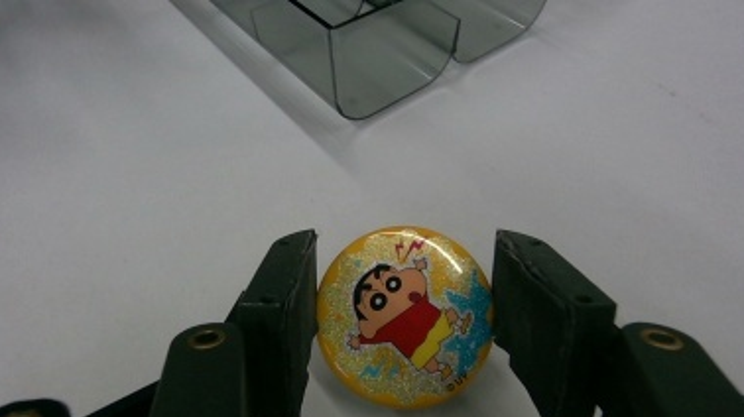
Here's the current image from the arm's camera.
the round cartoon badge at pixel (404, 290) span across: 3.5 centimetres
